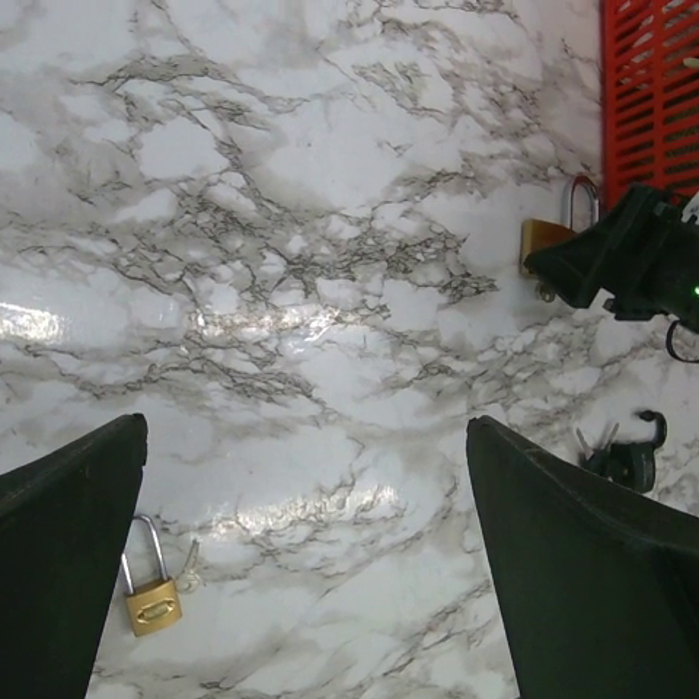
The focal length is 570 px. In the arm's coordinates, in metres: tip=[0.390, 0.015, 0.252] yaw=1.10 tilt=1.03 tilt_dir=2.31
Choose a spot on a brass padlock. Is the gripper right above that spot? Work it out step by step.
Brass padlock: at (155, 610)
Going straight down, the gripper lands at: (126, 404)
Offset right in the picture ≈ 0.016 m
Offset up in the picture ≈ -0.126 m
Picture right, in the arm's axes = (cos(yaw), sin(yaw)) = (cos(1.10), sin(1.10)) = (0.454, 0.891)
Picture up, in the arm's axes = (-sin(yaw), cos(yaw)) = (-0.891, 0.454)
Move = offset right * picture right + offset up * picture up = 0.016 * (0.454, 0.891) + (-0.126) * (-0.891, 0.454) = (0.120, -0.043) m
New position = tip + move = (0.390, 0.015) + (0.120, -0.043) = (0.510, -0.028) m
Length of the move = sqrt(0.120^2 + (-0.043)^2) = 0.127 m
Lined up (within 0.02 m)? 0.127 >= 0.02, so no
